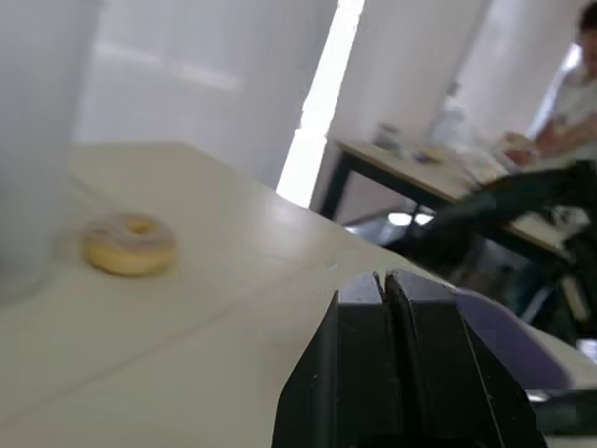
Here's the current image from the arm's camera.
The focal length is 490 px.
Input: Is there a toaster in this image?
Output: No.
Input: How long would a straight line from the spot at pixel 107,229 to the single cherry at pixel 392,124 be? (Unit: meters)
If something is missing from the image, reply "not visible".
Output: not visible
